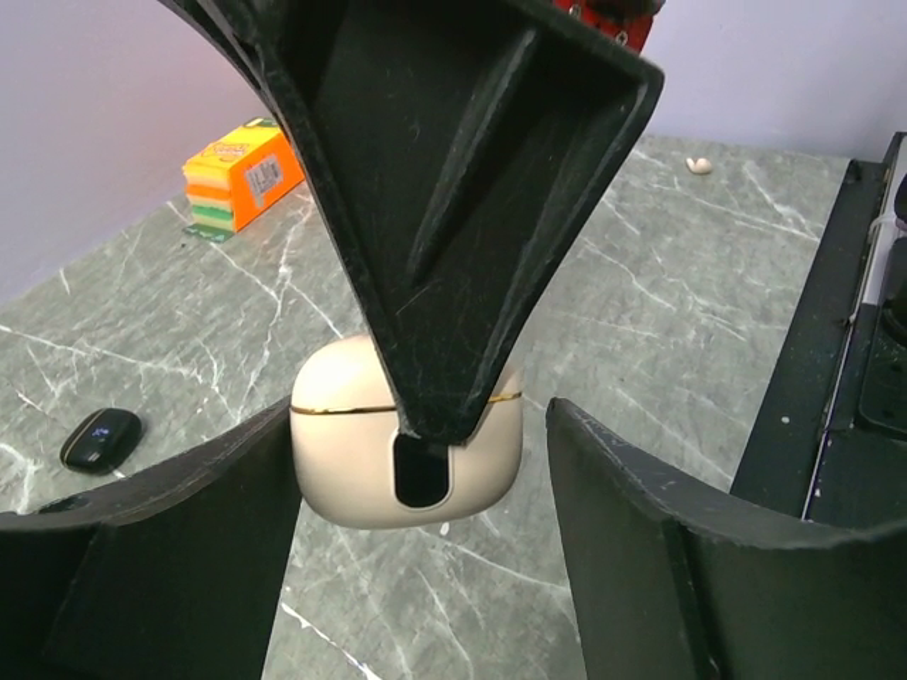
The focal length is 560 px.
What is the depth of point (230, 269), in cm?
57.0
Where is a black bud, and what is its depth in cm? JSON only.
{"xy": [102, 435], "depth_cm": 40.2}
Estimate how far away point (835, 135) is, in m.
0.57
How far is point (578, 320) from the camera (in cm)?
43.5
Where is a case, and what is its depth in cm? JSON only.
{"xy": [340, 461], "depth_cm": 11.9}
